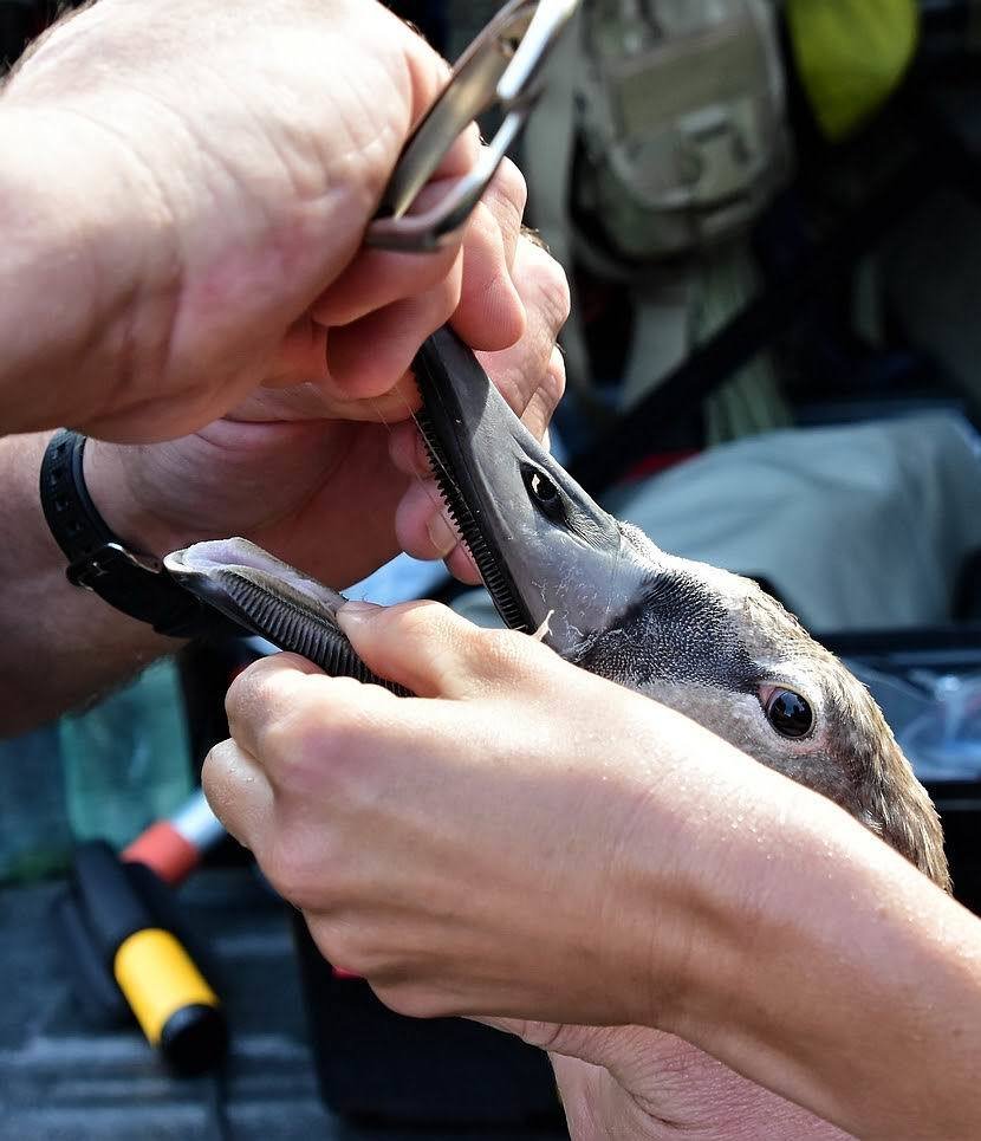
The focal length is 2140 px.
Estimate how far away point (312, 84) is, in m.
0.386
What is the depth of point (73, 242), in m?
0.362
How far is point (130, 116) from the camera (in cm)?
37.4
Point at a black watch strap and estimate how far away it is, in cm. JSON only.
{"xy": [111, 552], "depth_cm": 53.2}
